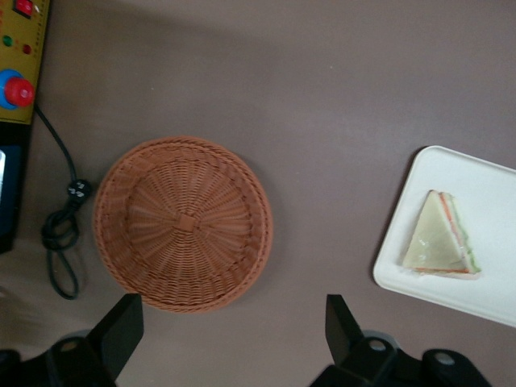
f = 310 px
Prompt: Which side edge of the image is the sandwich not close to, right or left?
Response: left

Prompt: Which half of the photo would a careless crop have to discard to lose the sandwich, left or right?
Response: right

